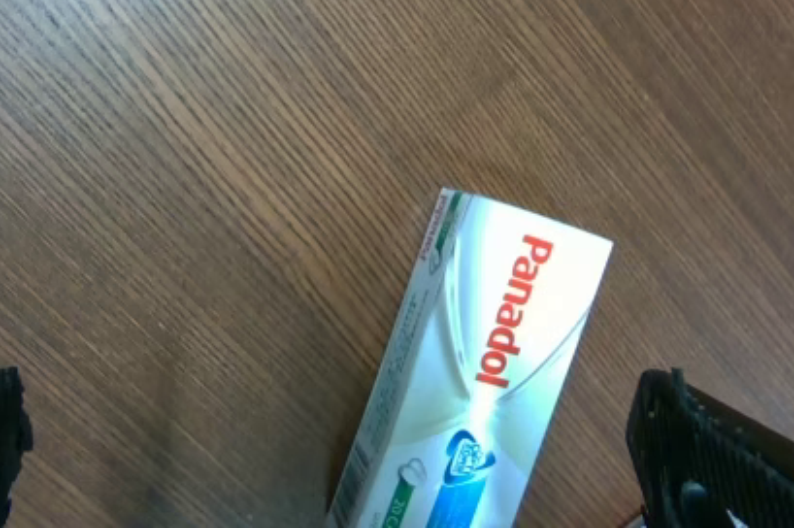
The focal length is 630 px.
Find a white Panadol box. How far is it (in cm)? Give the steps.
Position in the image: (509, 268)
Endpoints: (386, 354), (552, 412)
Span in the image = sqrt((552 - 386)**2 + (412 - 354)**2) = 176 px
True span ~ 5.5 cm
Distance from the camera = focal length * true span / span in the image = 630 * 5.5 / 176 = 19.7 cm
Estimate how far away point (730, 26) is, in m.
0.225
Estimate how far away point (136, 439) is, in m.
0.198
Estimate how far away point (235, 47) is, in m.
0.194
